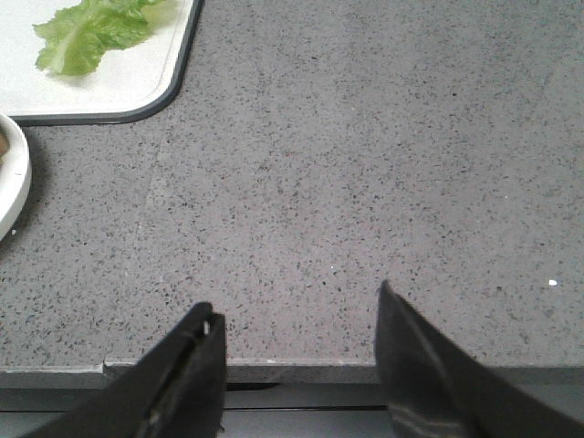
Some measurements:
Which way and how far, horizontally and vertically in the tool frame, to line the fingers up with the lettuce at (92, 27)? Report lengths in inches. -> 7.4 inches to the left, 3.2 inches up
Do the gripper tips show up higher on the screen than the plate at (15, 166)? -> no
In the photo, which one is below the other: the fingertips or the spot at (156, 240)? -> the fingertips
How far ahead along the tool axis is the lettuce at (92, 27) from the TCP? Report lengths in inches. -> 13.9 inches
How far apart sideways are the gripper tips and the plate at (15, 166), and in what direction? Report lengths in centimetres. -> 20.9 centimetres to the left
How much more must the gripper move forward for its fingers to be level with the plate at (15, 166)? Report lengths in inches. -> 9.0 inches
